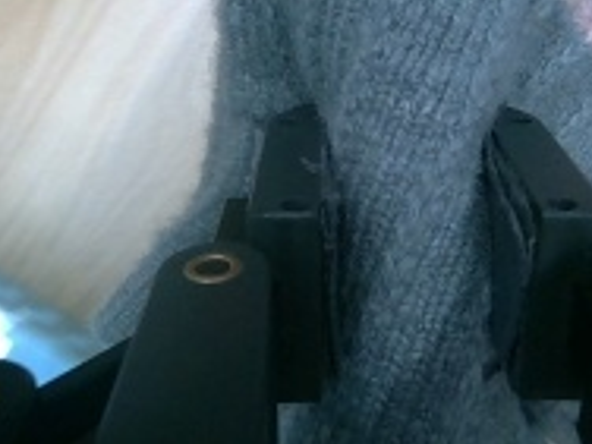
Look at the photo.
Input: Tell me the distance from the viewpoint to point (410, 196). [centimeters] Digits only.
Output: 9.1
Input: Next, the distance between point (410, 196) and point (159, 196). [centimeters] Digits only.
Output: 18.1
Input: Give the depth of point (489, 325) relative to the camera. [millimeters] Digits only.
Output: 93
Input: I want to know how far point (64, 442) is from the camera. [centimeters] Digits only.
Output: 6.9
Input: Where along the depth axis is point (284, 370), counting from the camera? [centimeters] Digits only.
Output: 8.5
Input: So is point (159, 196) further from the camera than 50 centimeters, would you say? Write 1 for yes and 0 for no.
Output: 0
